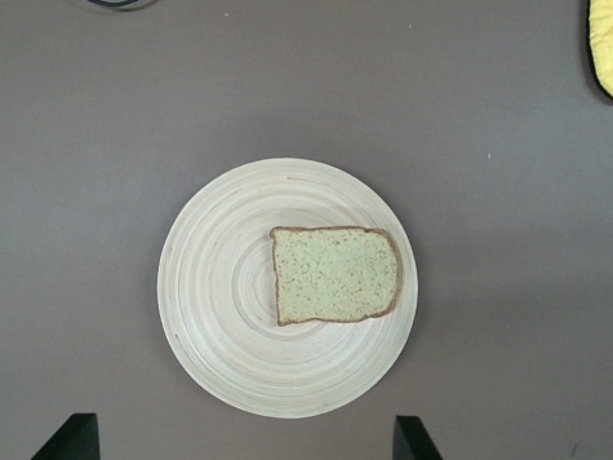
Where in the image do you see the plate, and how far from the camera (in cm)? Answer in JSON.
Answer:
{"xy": [236, 343], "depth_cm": 60.5}

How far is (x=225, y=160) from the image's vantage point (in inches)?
24.21

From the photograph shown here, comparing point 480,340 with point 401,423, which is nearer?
point 401,423

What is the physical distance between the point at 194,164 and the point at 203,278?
0.140 metres

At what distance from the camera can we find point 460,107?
2.021 ft

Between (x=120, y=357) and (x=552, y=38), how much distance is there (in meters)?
0.652

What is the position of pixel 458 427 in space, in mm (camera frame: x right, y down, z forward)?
(191, 247, 625)

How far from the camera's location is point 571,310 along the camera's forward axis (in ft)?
2.043

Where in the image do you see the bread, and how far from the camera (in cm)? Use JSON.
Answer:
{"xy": [334, 274], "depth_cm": 58.1}

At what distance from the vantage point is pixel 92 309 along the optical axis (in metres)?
0.611

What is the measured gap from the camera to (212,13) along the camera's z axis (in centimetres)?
60.7

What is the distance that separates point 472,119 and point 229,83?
0.296 metres

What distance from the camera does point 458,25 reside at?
0.613 meters

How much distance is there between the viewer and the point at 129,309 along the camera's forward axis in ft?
2.014

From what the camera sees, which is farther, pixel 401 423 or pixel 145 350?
pixel 145 350

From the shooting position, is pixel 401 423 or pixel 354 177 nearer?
pixel 401 423

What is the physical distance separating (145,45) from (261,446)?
51.8 cm

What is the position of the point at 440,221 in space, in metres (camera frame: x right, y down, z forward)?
(0.163, -0.010, 0.622)

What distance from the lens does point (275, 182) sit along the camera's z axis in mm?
599
